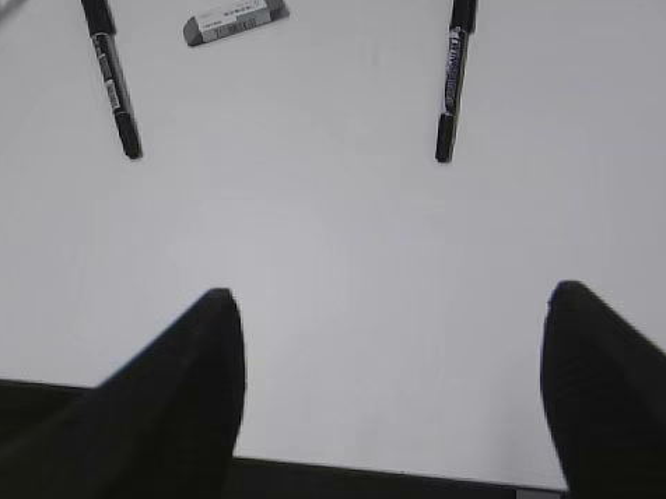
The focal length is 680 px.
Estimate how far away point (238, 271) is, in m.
0.36
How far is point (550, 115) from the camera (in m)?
0.40
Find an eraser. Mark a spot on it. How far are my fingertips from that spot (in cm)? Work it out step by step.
Where the fingertips would meet: pixel (396, 341), depth ≈ 12.1 cm
Eraser: pixel (227, 20), depth ≈ 42.4 cm
Ahead = object depth − fingertip depth = 42.4 − 12.1 = 30.3 cm
Right of the fingertips ≈ -10.7 cm
Down from the fingertips ≈ -13.4 cm
Distance = √(ahead² + right² + down²) = √(30.3² + (-10.7)² + (-13.4)²) = 34.8 cm
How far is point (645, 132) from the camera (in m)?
0.40
